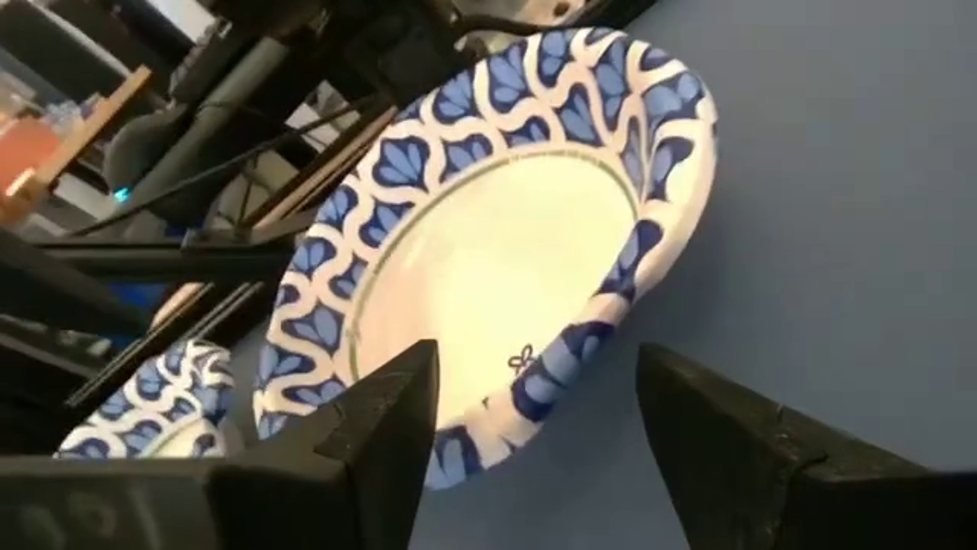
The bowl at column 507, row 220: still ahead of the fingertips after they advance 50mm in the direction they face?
Yep.

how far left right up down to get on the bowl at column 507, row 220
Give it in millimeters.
I'd say 5mm left and 4mm up.

